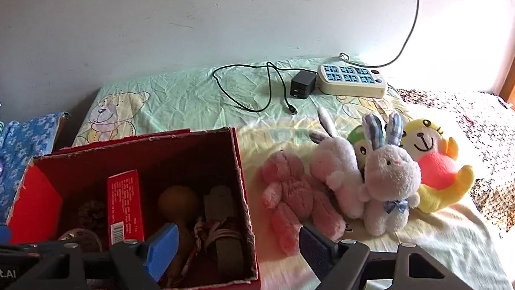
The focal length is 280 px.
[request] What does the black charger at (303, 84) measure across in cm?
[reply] Approximately 5.2 centimetres.
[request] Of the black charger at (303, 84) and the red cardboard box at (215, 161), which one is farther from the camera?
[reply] The black charger.
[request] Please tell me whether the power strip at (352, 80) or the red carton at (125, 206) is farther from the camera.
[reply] The power strip.
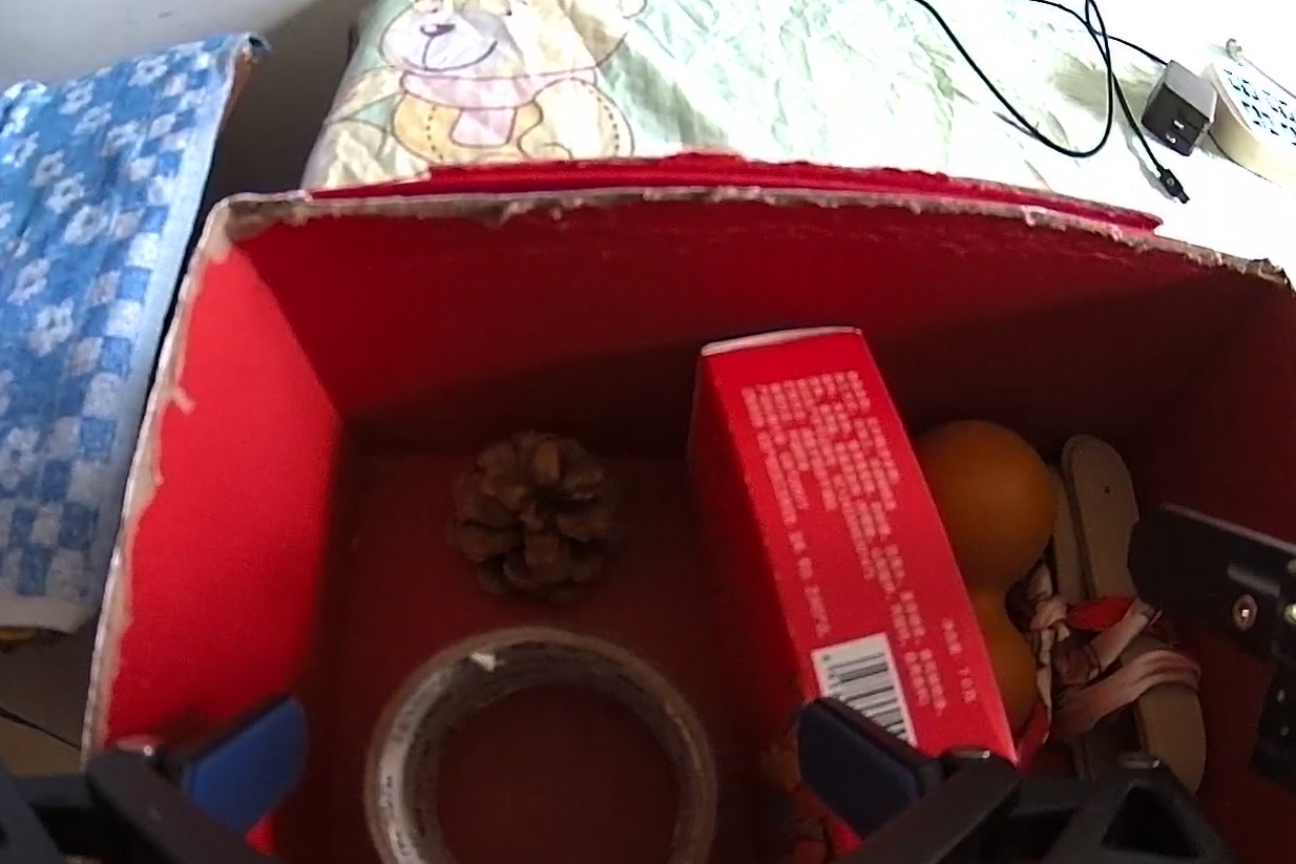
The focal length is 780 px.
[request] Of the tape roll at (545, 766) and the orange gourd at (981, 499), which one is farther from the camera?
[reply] The tape roll.
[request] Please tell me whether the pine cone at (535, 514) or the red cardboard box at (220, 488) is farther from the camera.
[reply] The pine cone.
